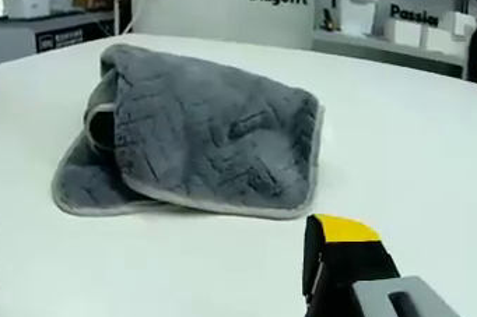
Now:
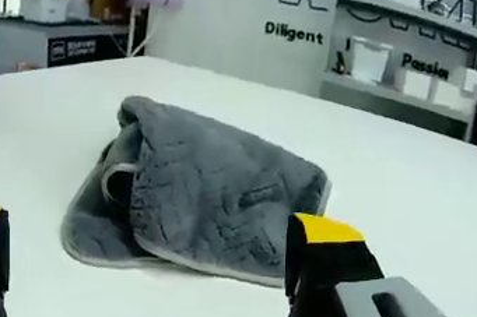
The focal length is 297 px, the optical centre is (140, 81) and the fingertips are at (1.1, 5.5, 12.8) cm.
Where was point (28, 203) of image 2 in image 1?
[19, 169]
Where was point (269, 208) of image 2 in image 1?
[260, 137]
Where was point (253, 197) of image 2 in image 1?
[243, 127]
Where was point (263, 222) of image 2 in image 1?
[257, 151]
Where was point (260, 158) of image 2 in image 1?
[245, 89]
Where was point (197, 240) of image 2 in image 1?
[190, 176]
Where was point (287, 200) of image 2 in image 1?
[279, 128]
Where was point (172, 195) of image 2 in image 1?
[155, 129]
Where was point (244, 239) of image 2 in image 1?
[238, 170]
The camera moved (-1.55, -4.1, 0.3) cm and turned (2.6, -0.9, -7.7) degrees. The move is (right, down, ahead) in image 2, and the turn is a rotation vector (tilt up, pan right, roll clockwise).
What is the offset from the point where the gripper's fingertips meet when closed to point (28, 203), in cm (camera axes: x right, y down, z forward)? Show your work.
Same point in image 1: (19, 169)
Lens distortion: too large to triangulate
Depth by eye ≈ 27.2 cm
Right of the camera ≈ -11.5 cm
Down from the camera ≈ 12.6 cm
From the fingertips = (right, down, depth) − fingertips = (-11.5, 12.6, 27.2) − (1.1, 5.5, 12.8) = (-12.6, 7.1, 14.4) cm
Between the fingers? no
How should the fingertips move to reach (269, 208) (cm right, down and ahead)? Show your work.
Same point in image 1: (260, 137)
Lens distortion: too large to triangulate
Depth by eye ≈ 22.8 cm
Right of the camera ≈ 11.4 cm
Down from the camera ≈ 11.3 cm
From the fingertips = (right, down, depth) − fingertips = (11.4, 11.3, 22.8) − (1.1, 5.5, 12.8) = (10.3, 5.8, 10.0) cm
Between the fingers? no
